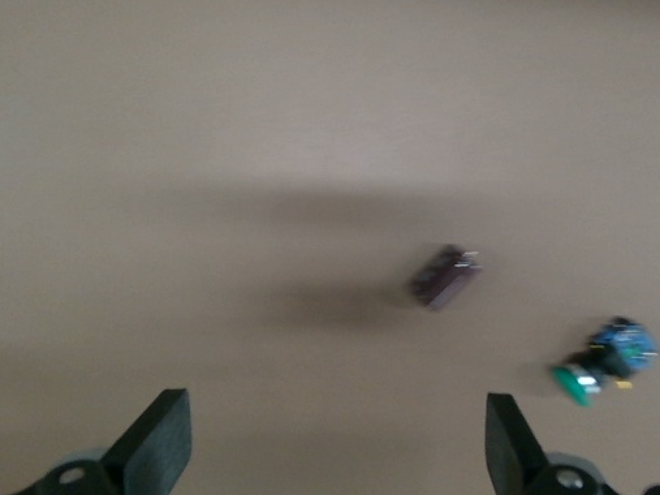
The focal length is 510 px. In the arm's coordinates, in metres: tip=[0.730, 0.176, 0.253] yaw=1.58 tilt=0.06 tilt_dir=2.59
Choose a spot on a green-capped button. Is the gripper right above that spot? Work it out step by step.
Green-capped button: pixel (604, 365)
Where the gripper would land: (350, 271)
Error right in the image ≈ 0.208 m
Error up in the image ≈ -0.079 m
Image right, in the arm's axes = (cos(yaw), sin(yaw)) = (cos(1.58), sin(1.58)) = (-0.009, 1.000)
Image up, in the arm's axes = (-sin(yaw), cos(yaw)) = (-1.000, -0.009)
Move = error right · image right + error up · image up = 0.208 · (-0.009, 1.000) + (-0.079) · (-1.000, -0.009) = (0.077, 0.209) m
New position = tip + move = (0.730, 0.176) + (0.077, 0.209) = (0.807, 0.385) m
Length of the move = √(0.077² + 0.209²) = 0.223 m
Lined up (within 0.02 m)? 0.223 ≥ 0.02, so no
